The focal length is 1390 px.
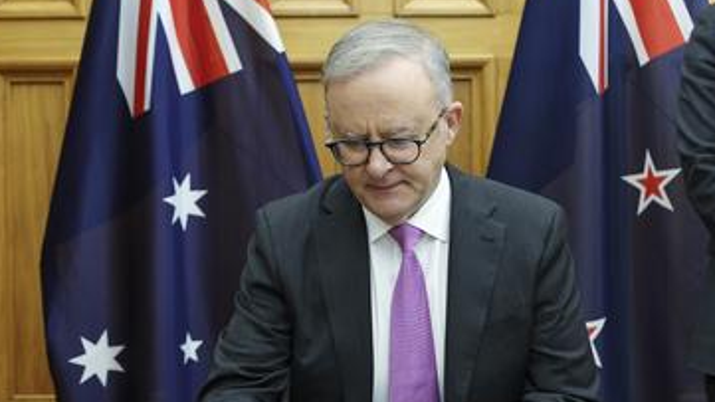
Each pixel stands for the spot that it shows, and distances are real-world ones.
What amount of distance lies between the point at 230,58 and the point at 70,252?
0.56 metres

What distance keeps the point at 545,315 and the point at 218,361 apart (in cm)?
47

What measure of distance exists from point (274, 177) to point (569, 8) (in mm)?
782

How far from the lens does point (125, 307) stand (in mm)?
3190

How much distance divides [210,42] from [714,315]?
130 cm

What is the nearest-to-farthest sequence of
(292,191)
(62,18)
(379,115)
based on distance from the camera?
(379,115) → (292,191) → (62,18)

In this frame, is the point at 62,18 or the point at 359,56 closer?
the point at 359,56

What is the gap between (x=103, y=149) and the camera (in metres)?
3.18

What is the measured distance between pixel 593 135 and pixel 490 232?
1204 millimetres

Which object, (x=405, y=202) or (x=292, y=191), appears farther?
(x=292, y=191)

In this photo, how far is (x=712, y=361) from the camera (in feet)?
8.35

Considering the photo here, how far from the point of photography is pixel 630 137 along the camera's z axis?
316cm

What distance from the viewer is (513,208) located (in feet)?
6.72

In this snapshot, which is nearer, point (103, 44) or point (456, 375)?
point (456, 375)

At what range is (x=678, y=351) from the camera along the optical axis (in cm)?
313

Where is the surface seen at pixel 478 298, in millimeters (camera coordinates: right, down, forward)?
(171, 137, 1967)

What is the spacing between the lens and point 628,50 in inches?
124

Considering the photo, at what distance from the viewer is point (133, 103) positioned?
3179 mm

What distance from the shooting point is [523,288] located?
199cm

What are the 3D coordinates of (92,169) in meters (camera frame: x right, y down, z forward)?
(-0.59, -0.07, 3.18)

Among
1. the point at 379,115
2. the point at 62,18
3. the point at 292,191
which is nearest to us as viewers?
the point at 379,115

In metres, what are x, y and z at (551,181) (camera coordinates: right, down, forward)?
(0.44, -0.05, 3.18)

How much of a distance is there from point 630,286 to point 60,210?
130 centimetres
